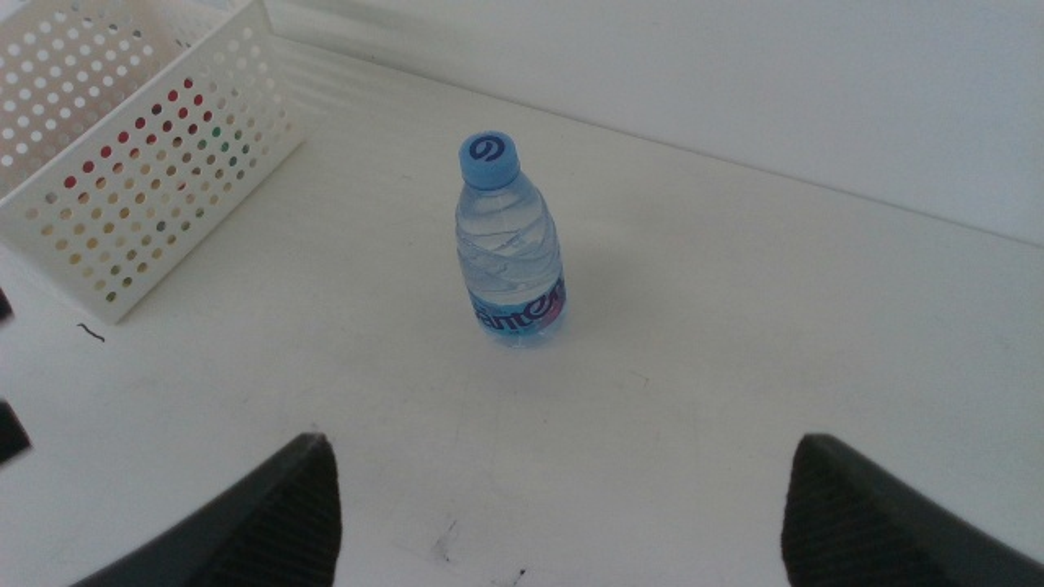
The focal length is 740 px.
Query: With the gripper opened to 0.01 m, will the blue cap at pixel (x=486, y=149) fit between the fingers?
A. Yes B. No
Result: B.
